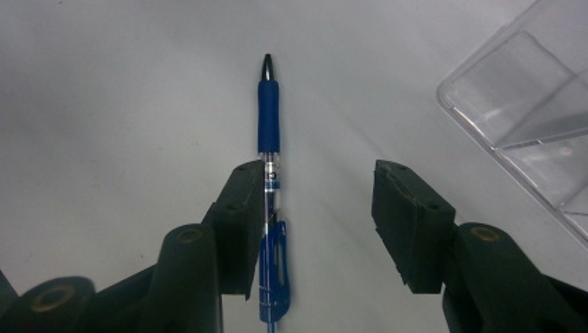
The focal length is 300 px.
**Question:** Is it the pen near (269, 117) or the spot at pixel (58, 82) that's farther from the camera?
**Answer:** spot at pixel (58, 82)

**Question:** how far is the pen near (269, 117) from the spot at pixel (394, 293) in real life
(Unit: mm) No need to be exact. Just the number.
**Answer:** 112

**Question:** Estimate depth: the spot at pixel (160, 121). (Unit: mm) No need to be exact. Just the number.
**Answer:** 175

**Question:** Depth estimate for the spot at pixel (394, 293), please. (Unit: mm) No need to be exact. Just the number.
**Answer:** 155

**Question:** Report the depth value at the spot at pixel (311, 63). (Unit: mm) No need to be exact. Just the number.
**Answer:** 168

**Question:** So is the spot at pixel (505, 107) further from the camera than 110 mm, would you say? Answer yes or no.
**Answer:** Yes.

